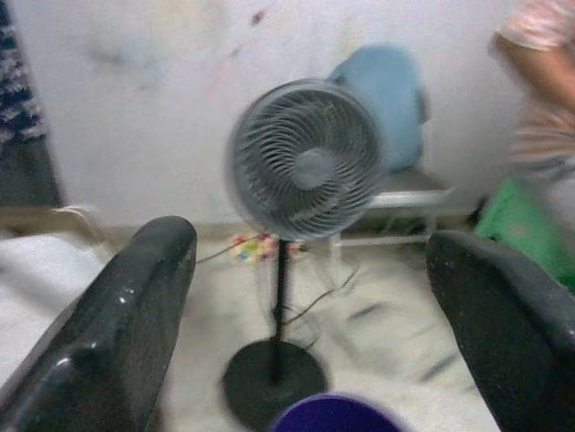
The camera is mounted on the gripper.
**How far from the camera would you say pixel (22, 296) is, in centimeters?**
23.1 cm

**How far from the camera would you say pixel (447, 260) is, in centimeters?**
9.2 cm

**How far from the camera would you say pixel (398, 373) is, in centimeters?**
103.3 cm

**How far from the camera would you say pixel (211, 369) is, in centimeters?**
99.9 cm

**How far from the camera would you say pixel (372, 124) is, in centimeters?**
58.7 cm

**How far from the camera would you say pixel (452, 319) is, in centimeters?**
9.1 cm

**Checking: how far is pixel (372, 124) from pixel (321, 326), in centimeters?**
76.1 cm

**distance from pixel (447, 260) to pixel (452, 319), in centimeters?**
1.4 cm

